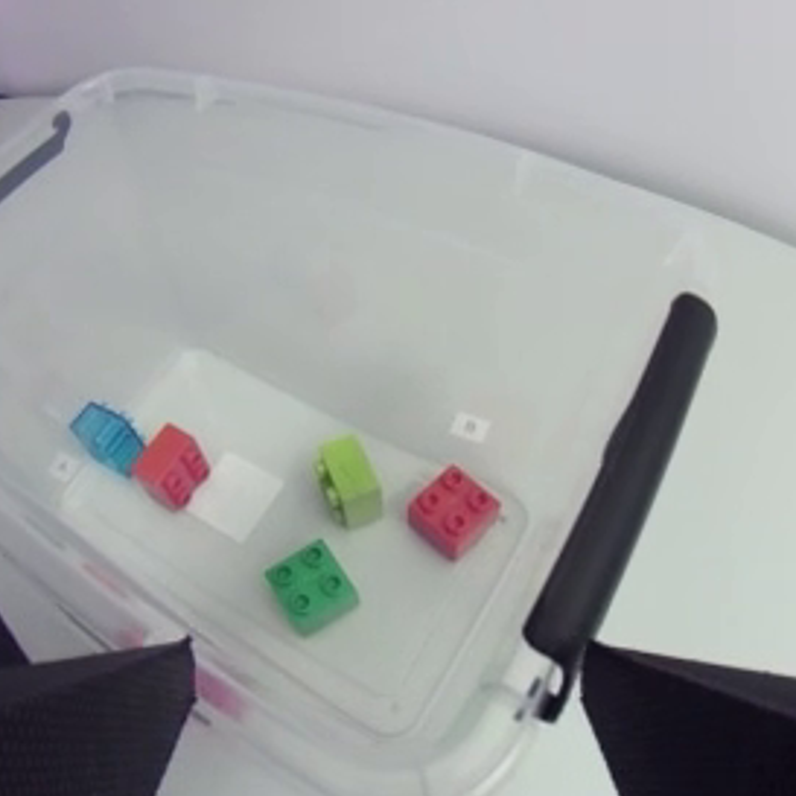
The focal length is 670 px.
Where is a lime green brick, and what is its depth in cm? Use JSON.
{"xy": [348, 479], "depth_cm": 30.7}
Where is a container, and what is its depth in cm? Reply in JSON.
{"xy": [278, 269], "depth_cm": 30.2}
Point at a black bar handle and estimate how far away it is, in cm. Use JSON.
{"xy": [593, 555], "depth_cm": 13.0}
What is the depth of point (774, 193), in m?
0.418
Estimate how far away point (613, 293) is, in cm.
22.1
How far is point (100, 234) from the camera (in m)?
0.294
